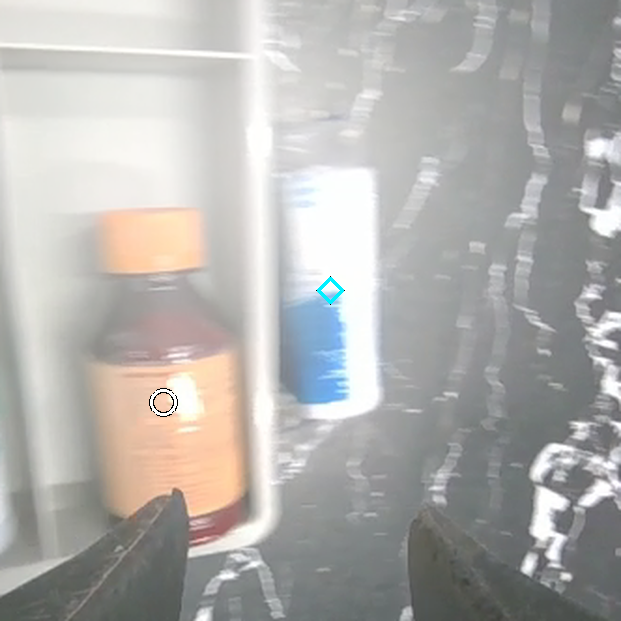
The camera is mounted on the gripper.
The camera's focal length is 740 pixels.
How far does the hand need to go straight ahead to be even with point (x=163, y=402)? approx. 55 mm
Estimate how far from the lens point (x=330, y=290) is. approx. 233 mm
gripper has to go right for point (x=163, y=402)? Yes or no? no
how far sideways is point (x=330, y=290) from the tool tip right 10 mm
